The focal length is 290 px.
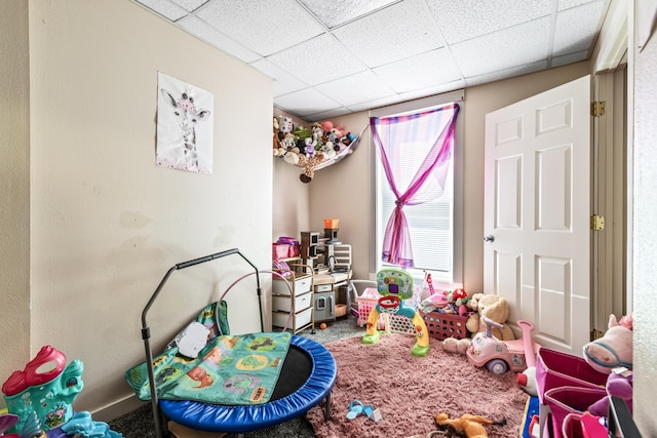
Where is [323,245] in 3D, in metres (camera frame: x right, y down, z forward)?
(-0.05, 0.31, 3.35)

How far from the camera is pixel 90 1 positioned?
156 cm

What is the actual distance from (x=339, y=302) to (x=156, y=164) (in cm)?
248

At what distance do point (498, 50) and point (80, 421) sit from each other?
330 cm

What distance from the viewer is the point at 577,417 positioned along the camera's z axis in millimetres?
976

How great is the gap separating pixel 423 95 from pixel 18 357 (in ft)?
11.5

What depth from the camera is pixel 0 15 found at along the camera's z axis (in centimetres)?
124

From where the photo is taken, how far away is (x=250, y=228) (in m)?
2.50

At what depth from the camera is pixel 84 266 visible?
1.54m

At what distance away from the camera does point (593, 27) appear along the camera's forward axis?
6.30 feet

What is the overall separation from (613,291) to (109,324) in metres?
3.19

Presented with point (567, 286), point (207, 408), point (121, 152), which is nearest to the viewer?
point (207, 408)

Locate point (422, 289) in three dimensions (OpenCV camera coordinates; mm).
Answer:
(982, 740, 3021)

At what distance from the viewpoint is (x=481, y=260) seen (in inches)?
109

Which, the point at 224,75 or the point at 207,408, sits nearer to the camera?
the point at 207,408

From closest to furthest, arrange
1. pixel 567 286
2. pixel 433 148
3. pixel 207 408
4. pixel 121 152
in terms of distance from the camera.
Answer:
pixel 207 408
pixel 121 152
pixel 567 286
pixel 433 148

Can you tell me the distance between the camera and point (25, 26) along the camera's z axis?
4.31ft

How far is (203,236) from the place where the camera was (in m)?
2.13

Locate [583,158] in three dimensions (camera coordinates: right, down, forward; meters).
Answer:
(1.74, -0.41, 1.97)

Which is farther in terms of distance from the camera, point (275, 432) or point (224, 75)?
point (224, 75)

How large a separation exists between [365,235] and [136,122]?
2.47 metres

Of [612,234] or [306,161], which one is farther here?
[306,161]

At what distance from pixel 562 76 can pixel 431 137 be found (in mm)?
1129
